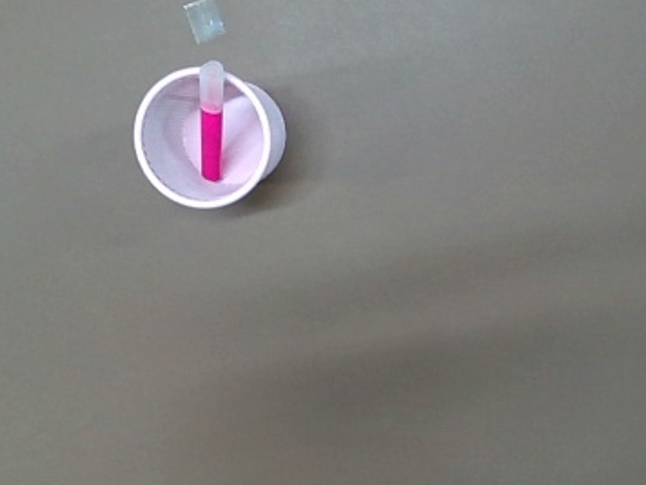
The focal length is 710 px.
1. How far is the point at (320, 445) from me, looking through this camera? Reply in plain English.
The depth is 585 millimetres.
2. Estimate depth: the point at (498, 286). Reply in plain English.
I'd say 548 millimetres.
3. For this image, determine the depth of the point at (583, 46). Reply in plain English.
Estimated at 511 millimetres.
